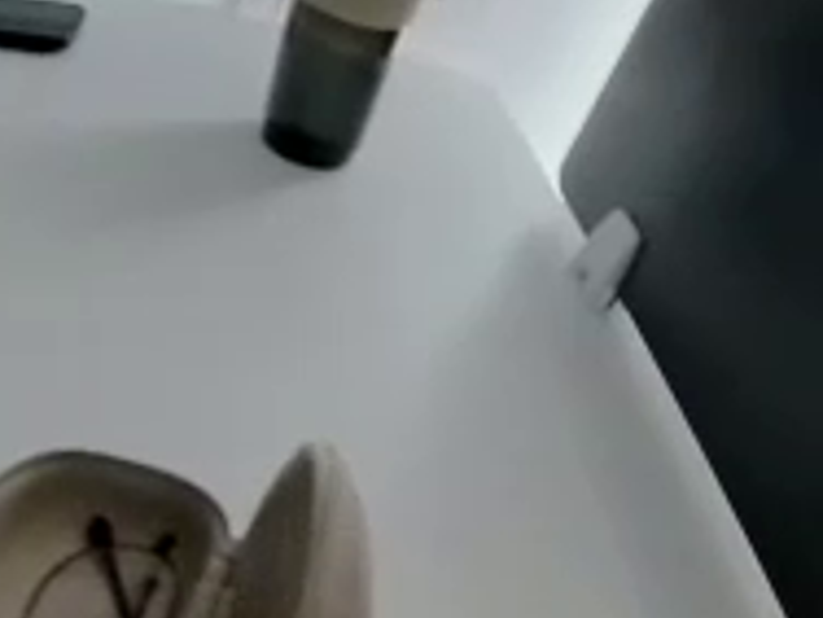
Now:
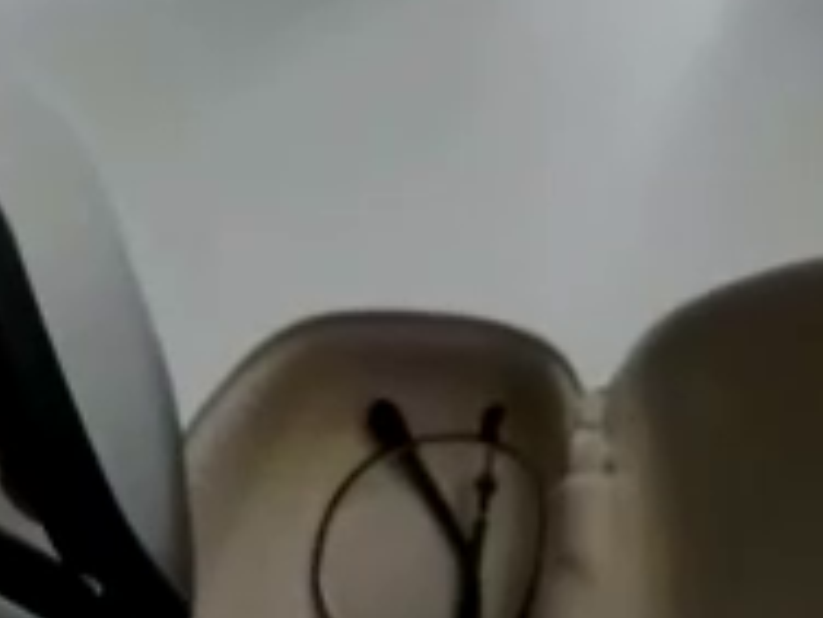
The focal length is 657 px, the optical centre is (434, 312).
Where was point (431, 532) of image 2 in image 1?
[109, 606]
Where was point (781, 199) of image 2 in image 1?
[453, 437]
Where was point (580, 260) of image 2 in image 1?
[284, 452]
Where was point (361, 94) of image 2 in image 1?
[171, 296]
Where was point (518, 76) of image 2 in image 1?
[289, 310]
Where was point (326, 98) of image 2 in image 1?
[145, 293]
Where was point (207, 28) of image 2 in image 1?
[78, 212]
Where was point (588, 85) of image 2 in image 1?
[338, 328]
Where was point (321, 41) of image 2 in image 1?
[157, 247]
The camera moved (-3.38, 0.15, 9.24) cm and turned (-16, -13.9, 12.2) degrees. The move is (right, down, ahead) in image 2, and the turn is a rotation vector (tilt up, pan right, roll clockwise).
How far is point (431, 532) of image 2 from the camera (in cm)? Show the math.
Match in image 1: (109, 606)
Lens distortion: too large to triangulate
Estimated depth ≈ 14.5 cm
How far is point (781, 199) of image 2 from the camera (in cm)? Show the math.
Match in image 1: (453, 437)
Lens distortion: too large to triangulate
Estimated depth ≈ 21.6 cm
